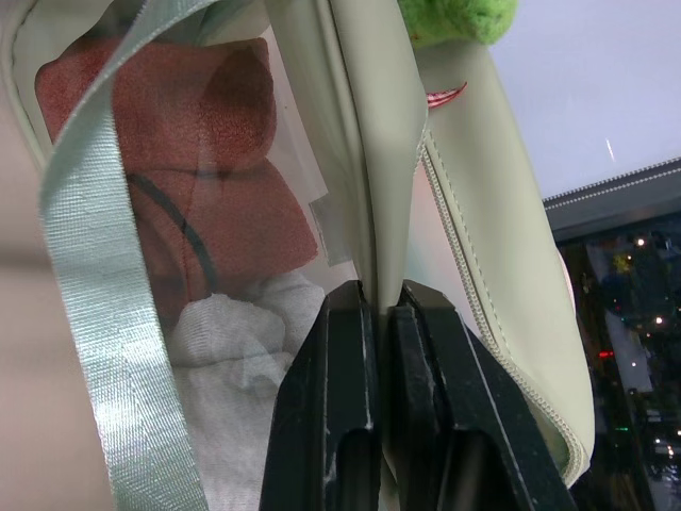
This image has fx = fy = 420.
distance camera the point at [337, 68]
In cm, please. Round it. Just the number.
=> 7
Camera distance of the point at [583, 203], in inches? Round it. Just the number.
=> 28
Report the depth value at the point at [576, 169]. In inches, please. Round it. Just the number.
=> 28
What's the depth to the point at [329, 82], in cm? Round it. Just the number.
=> 8
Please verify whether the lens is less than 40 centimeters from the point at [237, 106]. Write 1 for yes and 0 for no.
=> 1
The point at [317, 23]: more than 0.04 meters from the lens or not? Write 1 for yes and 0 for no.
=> 1
